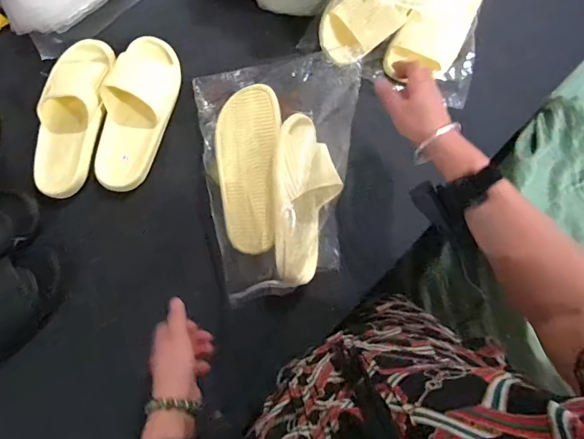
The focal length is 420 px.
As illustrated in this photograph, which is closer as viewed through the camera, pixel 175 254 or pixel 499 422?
pixel 499 422

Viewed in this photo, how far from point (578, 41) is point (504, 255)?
19.66 inches

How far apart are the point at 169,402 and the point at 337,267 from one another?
0.301 m

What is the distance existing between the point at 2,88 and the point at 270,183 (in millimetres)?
504

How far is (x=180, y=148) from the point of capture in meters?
0.676

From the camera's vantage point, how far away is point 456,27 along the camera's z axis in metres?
0.669

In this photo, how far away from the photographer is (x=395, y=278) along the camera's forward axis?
3.184 feet

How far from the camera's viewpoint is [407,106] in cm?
50.0

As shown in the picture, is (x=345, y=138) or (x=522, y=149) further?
(x=522, y=149)

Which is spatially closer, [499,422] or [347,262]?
[499,422]

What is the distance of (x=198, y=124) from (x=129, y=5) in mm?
255

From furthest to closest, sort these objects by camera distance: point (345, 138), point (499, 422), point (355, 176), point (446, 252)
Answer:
point (446, 252)
point (355, 176)
point (345, 138)
point (499, 422)

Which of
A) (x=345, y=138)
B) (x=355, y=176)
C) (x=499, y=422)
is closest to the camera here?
(x=499, y=422)

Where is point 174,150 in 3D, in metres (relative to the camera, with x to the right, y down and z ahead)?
(-0.197, -0.119, 0.676)

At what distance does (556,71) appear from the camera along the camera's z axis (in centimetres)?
69.7

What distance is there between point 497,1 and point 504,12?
23 mm

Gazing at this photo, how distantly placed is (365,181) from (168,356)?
0.391 meters

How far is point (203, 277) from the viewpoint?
670 millimetres

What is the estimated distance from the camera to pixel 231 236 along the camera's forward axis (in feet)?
2.094

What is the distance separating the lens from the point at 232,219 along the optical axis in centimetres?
63.7

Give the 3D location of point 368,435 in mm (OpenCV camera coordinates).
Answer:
(48, 135, 292)

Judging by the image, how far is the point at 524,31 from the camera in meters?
0.671

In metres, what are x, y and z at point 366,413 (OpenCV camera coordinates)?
(0.050, 0.128, 0.308)
